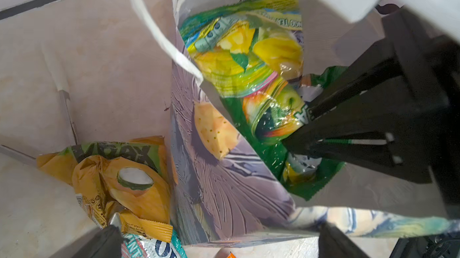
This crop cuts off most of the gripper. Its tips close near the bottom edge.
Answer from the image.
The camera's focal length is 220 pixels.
left or right of the jaws: the green-yellow pouch seen at (247, 49)
Answer: right
What's the lateral misalignment of the crumpled gold wrapper seen at (120, 184) relative to the jaws? Roughly is fine.
Answer: 108 millimeters to the left
How deep is the crumpled gold wrapper seen at (120, 184) relative to the fingertips, in the gripper's pointing direction? Roughly is fine.
Answer: approx. 129 millimeters
What distance along the pointing axis separates the jaws from the green-yellow pouch seen at (247, 49)? Roughly is fine.
Answer: approx. 86 millimeters
How far do you have to raise or lower the gripper, in its own frame, to point straight at the green-yellow pouch seen at (247, 49)? Roughly is fine.
Answer: 56 millimeters up
